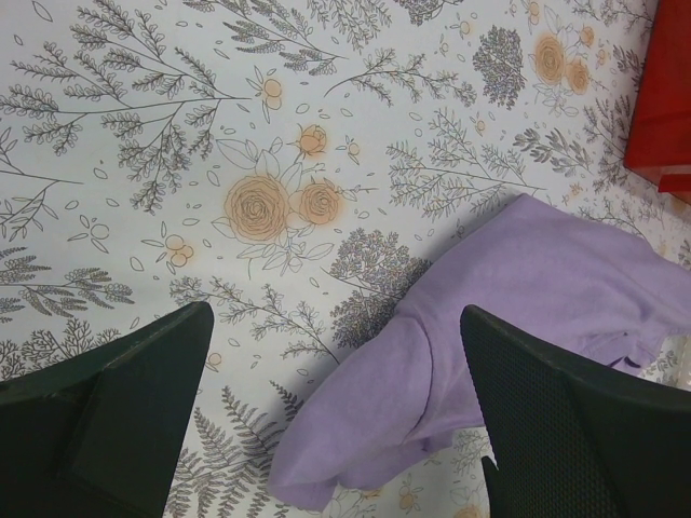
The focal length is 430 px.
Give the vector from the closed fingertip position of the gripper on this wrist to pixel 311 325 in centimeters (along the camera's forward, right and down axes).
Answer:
(12.7, -1.5, 2.3)

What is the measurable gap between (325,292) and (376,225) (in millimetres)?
59

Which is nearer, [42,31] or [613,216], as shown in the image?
[42,31]

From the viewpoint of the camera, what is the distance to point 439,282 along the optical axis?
0.926 ft

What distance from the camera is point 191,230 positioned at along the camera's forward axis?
236mm

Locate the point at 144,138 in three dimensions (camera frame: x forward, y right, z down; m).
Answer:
(0.220, -0.101, -0.065)

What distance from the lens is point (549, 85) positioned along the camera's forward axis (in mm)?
360

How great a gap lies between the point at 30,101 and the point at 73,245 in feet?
0.228

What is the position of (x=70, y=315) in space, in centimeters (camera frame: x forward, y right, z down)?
(21.2, -13.5, 2.7)

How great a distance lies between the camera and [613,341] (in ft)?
1.181

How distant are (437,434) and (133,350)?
276mm

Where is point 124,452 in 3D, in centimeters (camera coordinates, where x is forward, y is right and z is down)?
(9.1, -4.6, 4.1)

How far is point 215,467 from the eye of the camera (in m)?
0.255

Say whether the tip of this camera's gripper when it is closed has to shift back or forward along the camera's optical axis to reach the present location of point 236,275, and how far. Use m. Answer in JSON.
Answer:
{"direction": "forward", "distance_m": 0.101}

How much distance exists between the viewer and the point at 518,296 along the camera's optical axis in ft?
0.964

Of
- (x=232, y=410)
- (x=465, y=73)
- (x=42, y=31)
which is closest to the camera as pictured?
(x=42, y=31)

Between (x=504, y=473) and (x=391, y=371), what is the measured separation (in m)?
0.146

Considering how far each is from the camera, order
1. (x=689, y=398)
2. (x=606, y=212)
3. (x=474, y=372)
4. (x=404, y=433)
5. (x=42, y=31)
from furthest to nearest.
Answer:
1. (x=606, y=212)
2. (x=404, y=433)
3. (x=42, y=31)
4. (x=474, y=372)
5. (x=689, y=398)

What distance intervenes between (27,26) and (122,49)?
0.128ft

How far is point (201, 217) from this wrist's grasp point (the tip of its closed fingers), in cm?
12.3

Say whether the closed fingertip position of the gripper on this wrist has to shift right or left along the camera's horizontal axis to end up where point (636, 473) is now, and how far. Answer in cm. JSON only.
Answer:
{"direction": "right", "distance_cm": 4.6}

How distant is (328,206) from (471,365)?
0.160 meters

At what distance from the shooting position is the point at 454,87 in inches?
12.27

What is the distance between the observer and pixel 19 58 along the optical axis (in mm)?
193

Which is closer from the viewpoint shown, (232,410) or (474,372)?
(474,372)

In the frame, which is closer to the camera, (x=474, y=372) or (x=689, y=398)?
(x=689, y=398)

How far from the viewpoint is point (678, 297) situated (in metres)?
0.433
